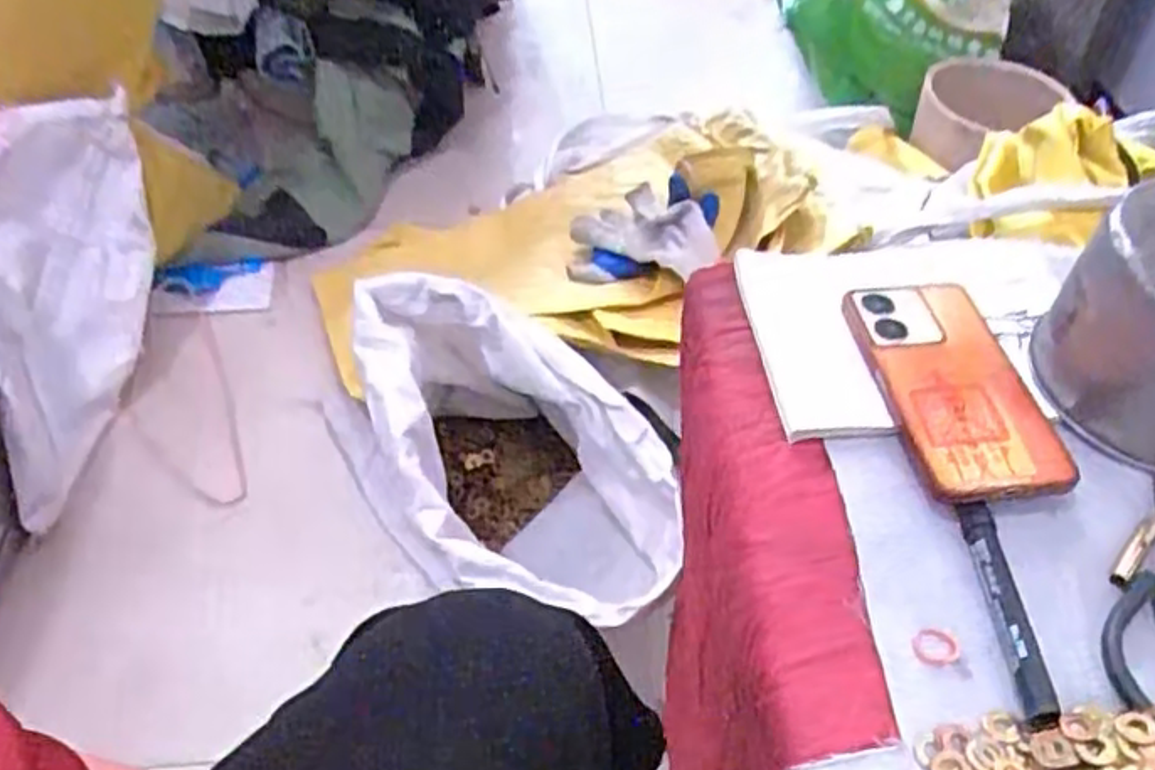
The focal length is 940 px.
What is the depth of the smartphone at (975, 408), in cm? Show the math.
Edges: (903, 286), (1013, 498)
Physical size across the line of sight ≈ 13.1 cm
Apparent size = √((1013 - 903)² + (498 - 286)²) = 239 px
Depth = focal length · physical size / apparent size = 940 · 13.1 / 239 = 51.5 cm
